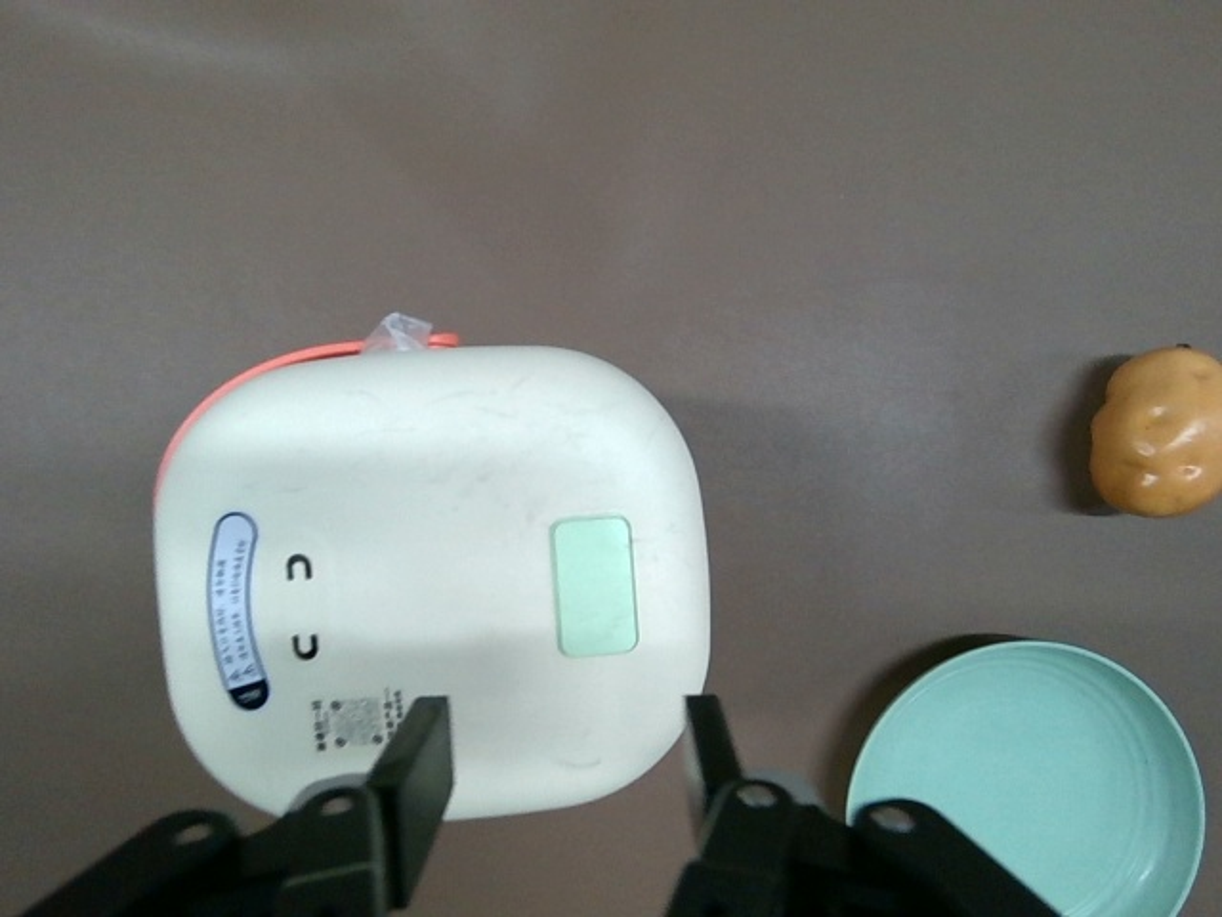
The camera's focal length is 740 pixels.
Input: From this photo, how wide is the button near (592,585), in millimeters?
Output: I'd estimate 26 millimeters.
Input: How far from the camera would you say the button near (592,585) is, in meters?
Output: It's about 0.237 meters away.
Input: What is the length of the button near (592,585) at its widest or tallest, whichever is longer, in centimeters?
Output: Best guess, 4.5 centimeters.
